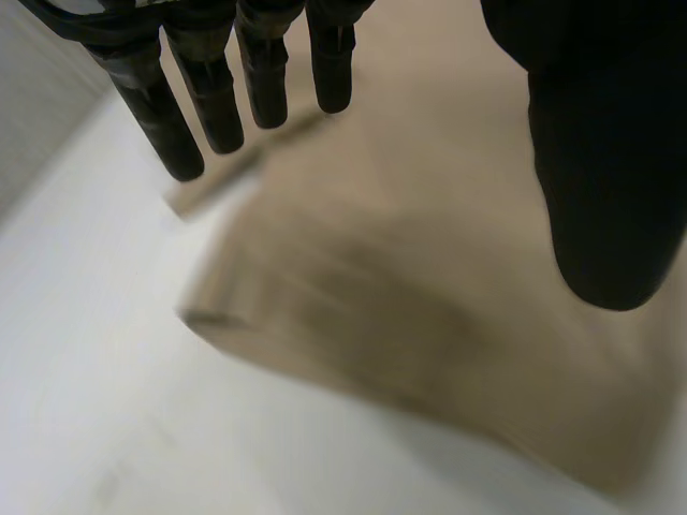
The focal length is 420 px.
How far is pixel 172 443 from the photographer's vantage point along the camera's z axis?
0.858 feet

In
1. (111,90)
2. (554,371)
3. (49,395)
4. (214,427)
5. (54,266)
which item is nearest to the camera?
(554,371)

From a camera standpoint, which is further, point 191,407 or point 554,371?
point 191,407

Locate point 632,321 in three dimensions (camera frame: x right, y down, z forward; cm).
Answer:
(12.3, 2.6, 17.7)

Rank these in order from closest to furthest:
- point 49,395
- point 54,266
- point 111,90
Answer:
point 49,395 < point 54,266 < point 111,90

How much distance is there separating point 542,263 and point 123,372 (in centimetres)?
29.9

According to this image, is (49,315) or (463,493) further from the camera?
(49,315)

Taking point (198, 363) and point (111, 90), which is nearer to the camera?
point (198, 363)

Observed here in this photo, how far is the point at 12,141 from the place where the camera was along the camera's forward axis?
62.8 cm

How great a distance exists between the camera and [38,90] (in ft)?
2.070

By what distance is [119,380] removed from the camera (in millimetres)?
314

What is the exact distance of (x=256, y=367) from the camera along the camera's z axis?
260 mm

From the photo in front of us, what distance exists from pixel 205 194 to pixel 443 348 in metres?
0.270

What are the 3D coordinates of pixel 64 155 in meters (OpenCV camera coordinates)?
(-0.450, -0.171, 0.672)

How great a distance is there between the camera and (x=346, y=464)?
0.689ft

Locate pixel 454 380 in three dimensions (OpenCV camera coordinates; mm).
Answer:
(52, 57, 199)

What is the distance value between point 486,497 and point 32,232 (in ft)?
2.056

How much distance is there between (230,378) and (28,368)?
0.829ft

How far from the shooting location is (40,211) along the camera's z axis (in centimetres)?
58.7

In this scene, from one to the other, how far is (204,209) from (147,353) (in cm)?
13.2

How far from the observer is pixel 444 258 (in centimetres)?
23.3

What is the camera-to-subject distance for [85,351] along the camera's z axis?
35.5 centimetres

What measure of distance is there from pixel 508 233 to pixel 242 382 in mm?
178
